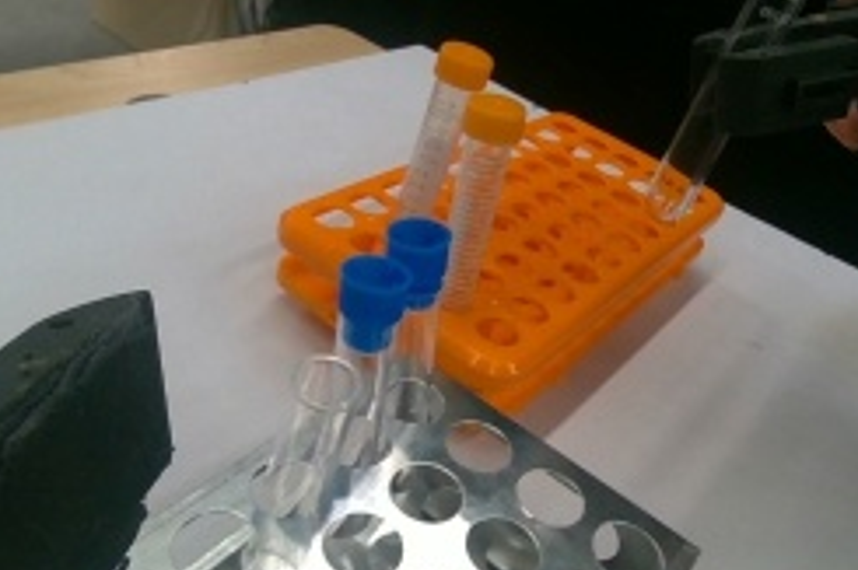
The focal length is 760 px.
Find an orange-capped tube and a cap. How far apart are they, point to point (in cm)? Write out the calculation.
Orange-capped tube: at (499, 113), depth ≈ 24.9 cm
Cap: at (372, 278), depth ≈ 17.4 cm
Gap across the image ≈ 6.6 cm
Depth gap = 24.9 − 17.4 = 7.5 cm
Straight-line distance = √(gap across the image² + depth gap²) = √(6.6² + 7.5²) = 10.0 cm
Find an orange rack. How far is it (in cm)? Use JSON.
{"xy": [586, 253], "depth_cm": 35.7}
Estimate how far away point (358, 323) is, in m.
0.172
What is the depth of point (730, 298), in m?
0.448
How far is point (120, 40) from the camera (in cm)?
202.8
